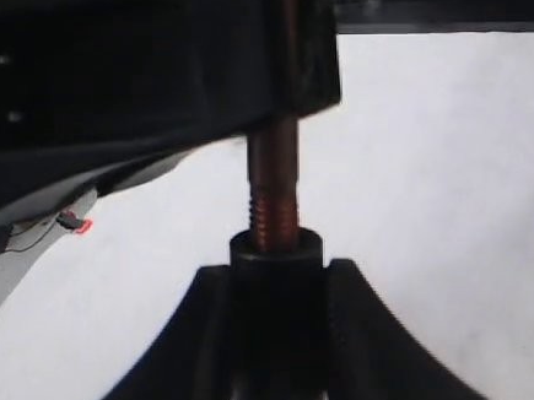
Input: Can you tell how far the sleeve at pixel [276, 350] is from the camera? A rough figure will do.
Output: It's 11 cm away.
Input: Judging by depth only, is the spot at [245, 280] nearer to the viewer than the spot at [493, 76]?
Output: Yep
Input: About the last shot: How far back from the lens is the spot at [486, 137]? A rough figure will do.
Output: Roughly 46 cm from the viewpoint.
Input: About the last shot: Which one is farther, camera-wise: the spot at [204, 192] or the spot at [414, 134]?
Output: The spot at [204, 192], I'd say.
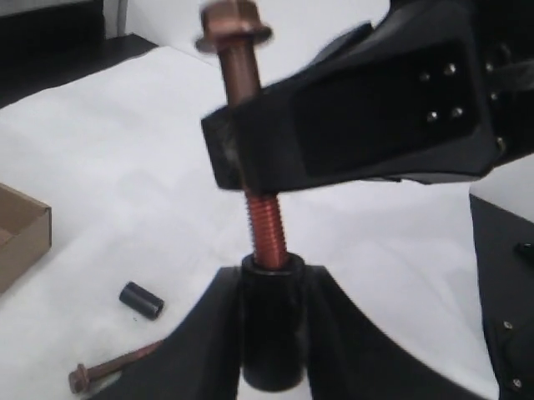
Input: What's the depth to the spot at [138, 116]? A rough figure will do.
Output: 56 cm from the camera.
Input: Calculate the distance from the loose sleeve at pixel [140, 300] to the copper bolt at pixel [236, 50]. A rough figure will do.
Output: roughly 29 cm
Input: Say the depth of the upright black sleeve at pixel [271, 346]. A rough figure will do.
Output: I'd estimate 10 cm.
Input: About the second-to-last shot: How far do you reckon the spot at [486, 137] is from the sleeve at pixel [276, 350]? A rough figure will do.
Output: About 39 cm, straight-line.
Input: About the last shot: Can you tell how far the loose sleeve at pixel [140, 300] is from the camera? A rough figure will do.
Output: 33 cm from the camera.
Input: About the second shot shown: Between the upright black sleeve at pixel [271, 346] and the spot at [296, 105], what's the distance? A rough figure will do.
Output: Looks like 6 cm.
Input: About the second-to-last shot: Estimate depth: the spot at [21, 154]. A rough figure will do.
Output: Maybe 12 cm.
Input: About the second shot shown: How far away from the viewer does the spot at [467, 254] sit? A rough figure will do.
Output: Its depth is about 53 cm.
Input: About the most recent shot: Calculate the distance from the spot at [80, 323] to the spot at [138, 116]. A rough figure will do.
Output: approx 31 cm
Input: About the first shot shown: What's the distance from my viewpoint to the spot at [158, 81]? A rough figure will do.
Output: Roughly 11 cm.
